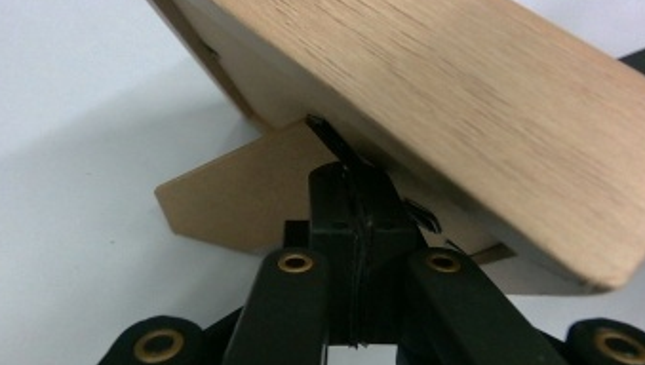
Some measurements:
Estimate depth: the surface at (193, 139).
Options: 30.5 centimeters | 18.6 centimeters | 11.3 centimeters | 50.0 centimeters
18.6 centimeters
I need to know if the surface at (269, 293) is closer than 2.6 centimeters to the camera.
Options: Yes | No
No
depth of the surface at (170, 259)
Options: 30.7 centimeters | 15.6 centimeters | 60.4 centimeters
15.6 centimeters
Distance between the surface at (193, 139) and the surface at (269, 293) please
Options: 66.9 centimeters | 13.9 centimeters | 30.5 centimeters | 6.3 centimeters
13.9 centimeters
Checking: how far is the surface at (356, 16) from my camera right now?
Options: 6.2 centimeters | 10.1 centimeters
6.2 centimeters
Give me the range from the camera to the surface at (636, 96).
Options: 5.0 centimeters | 11.1 centimeters | 7.4 centimeters
7.4 centimeters
Which sits further from the lens, the surface at (375, 352) or the surface at (539, 111)?
Options: the surface at (539, 111) | the surface at (375, 352)
the surface at (375, 352)
